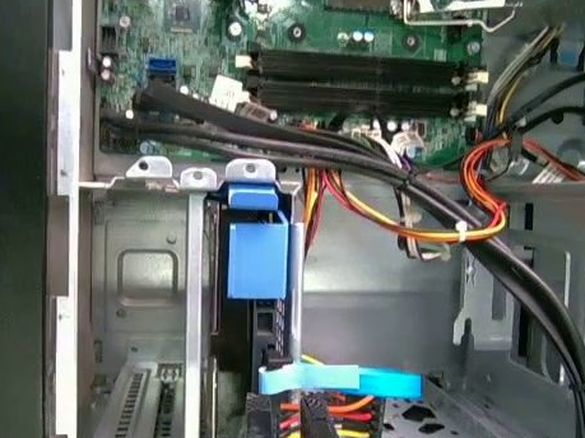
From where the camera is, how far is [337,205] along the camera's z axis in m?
0.346

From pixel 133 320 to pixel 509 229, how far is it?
0.789 ft

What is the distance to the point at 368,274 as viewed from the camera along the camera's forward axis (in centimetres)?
35.2

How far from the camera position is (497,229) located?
256 millimetres

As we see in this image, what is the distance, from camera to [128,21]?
0.294m

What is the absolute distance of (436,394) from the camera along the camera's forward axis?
12.94 inches

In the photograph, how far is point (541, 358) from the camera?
0.352 metres

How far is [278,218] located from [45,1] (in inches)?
4.03

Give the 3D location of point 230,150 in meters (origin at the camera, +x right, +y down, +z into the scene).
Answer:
(-0.030, -0.033, 0.242)

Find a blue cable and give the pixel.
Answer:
[340,382]

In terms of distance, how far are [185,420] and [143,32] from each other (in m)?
0.226

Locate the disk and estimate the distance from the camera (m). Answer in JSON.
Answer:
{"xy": [258, 274], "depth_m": 0.176}

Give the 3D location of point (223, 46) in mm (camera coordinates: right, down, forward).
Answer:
(-43, -106, 307)

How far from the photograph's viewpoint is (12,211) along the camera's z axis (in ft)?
0.470

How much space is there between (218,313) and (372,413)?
73 mm

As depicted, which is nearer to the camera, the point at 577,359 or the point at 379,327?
the point at 577,359

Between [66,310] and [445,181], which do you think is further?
[445,181]

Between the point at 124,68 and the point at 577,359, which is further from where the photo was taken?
the point at 124,68

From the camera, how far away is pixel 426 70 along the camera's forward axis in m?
0.330
